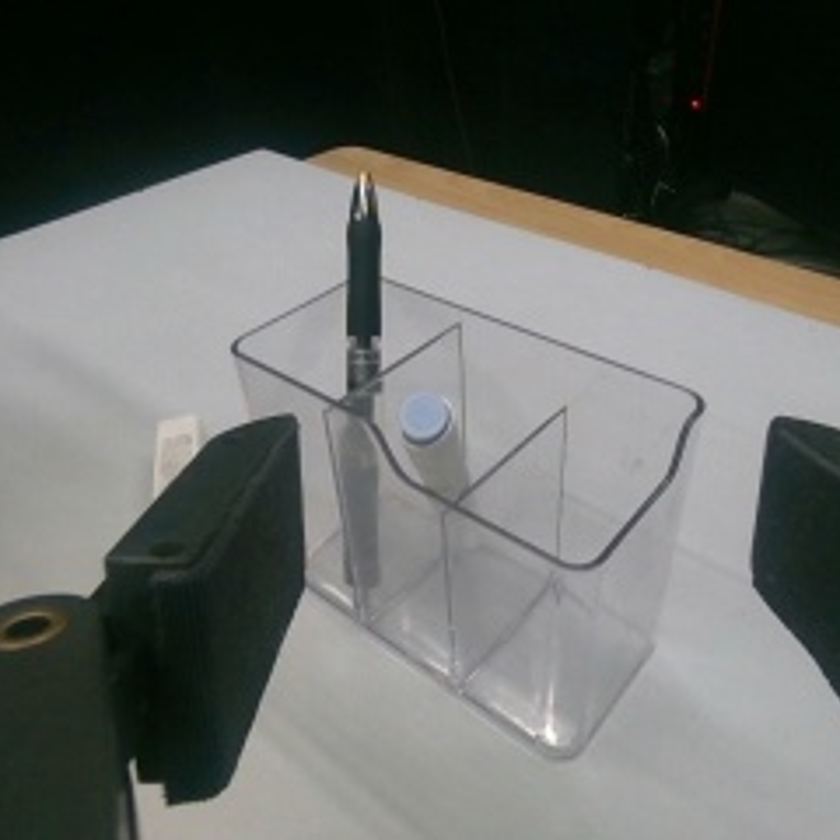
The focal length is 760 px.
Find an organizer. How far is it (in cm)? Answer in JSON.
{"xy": [502, 572], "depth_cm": 19.2}
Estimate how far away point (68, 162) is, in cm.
103.7
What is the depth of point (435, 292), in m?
0.470
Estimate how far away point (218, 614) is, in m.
0.068
